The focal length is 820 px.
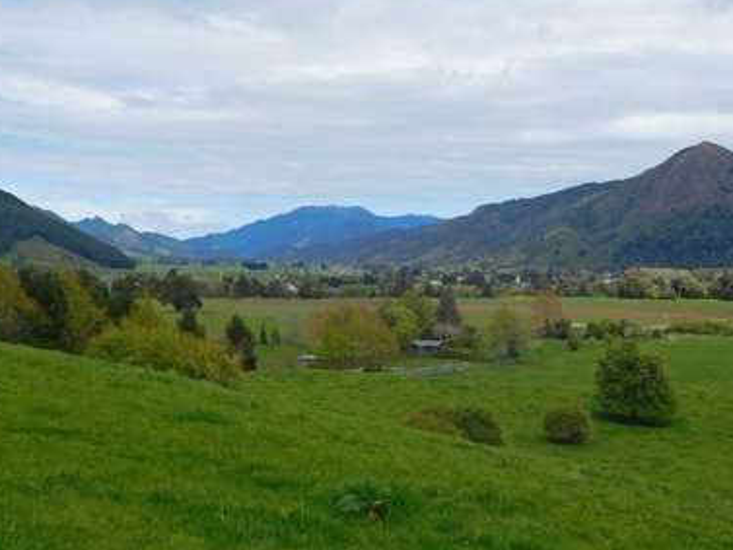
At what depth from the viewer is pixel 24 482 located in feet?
40.1

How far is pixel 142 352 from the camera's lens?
170 feet

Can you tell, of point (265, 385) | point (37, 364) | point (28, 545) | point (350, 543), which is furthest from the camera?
point (265, 385)

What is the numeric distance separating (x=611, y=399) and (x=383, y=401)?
56.4 feet

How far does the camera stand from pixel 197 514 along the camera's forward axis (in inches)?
464

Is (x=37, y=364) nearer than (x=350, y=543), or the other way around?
(x=350, y=543)

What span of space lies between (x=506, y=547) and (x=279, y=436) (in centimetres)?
677

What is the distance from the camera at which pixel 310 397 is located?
53055mm

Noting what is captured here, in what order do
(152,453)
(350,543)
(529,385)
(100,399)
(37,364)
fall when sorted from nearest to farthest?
(350,543) → (152,453) → (100,399) → (37,364) → (529,385)

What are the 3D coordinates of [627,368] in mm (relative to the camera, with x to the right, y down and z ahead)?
(19288, 6965, 59844)

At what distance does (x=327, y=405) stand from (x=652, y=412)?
24963 millimetres

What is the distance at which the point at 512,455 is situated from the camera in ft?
75.4

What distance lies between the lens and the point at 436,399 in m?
61.0

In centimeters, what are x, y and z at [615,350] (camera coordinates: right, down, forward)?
(1931, 594, 6281)

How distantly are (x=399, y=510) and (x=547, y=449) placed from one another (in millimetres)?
39235

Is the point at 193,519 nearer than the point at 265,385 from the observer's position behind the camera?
Yes

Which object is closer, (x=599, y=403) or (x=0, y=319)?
(x=599, y=403)

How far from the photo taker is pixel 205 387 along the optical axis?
25022mm

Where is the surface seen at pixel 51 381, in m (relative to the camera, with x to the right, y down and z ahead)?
(-7.84, 2.70, 20.58)

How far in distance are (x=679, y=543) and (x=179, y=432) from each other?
9605mm

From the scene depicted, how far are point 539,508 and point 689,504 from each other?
17.9ft

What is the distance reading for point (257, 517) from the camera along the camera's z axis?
11860 millimetres

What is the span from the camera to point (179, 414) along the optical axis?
18.1 m
